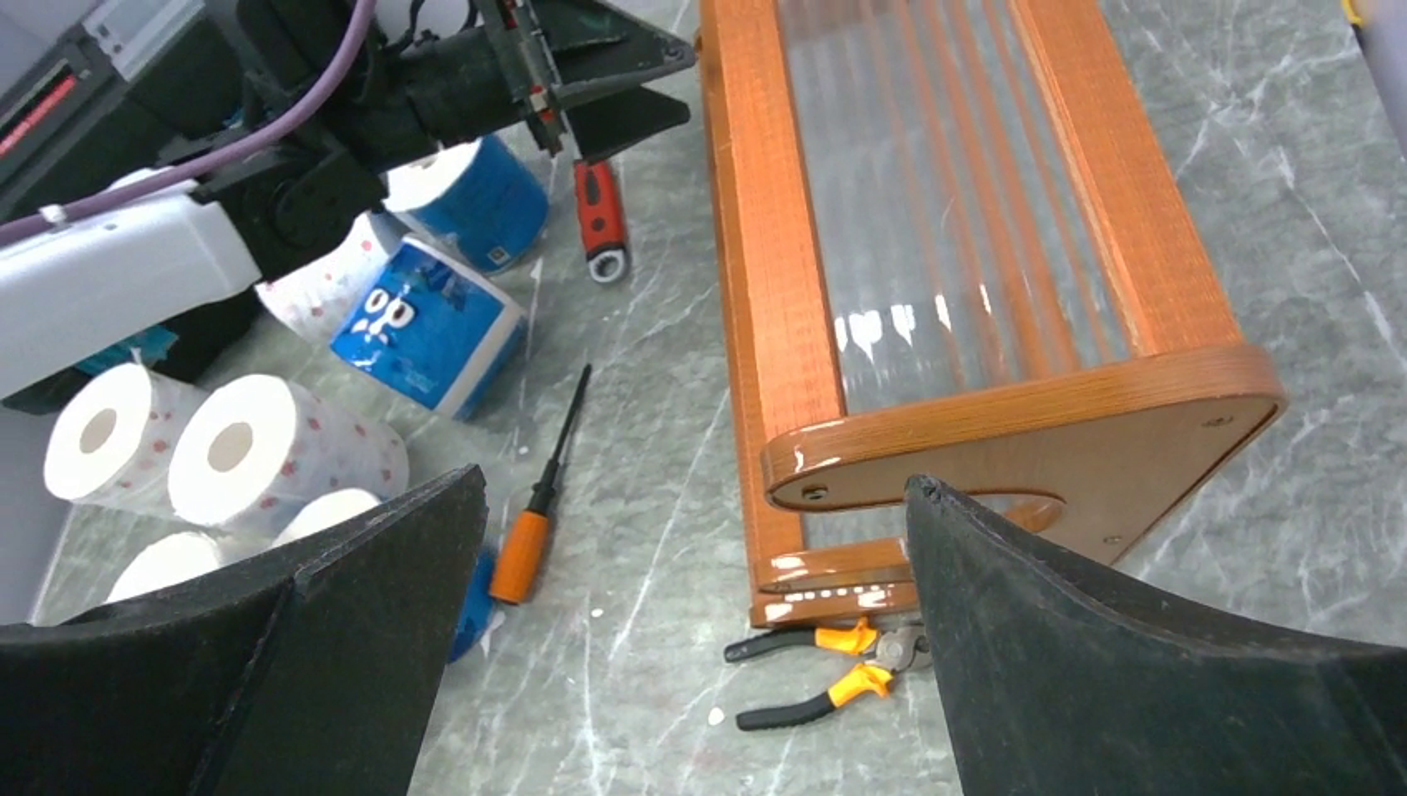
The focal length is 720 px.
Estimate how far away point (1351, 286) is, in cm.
41.2
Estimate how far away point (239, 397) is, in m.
0.51
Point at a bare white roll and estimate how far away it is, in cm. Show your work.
Location: (125, 418)
Endpoints: (103, 505), (141, 367)
Span in pixels = √((141 − 103)² + (505 − 367)²) = 143 px
Physical span ≈ 10.8 cm
Distance = focal length × physical span ÷ span in pixels = 720 × 10.8 ÷ 143 = 54.4 cm
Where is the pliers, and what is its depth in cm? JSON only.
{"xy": [896, 647], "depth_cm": 41.9}
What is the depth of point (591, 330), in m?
0.58
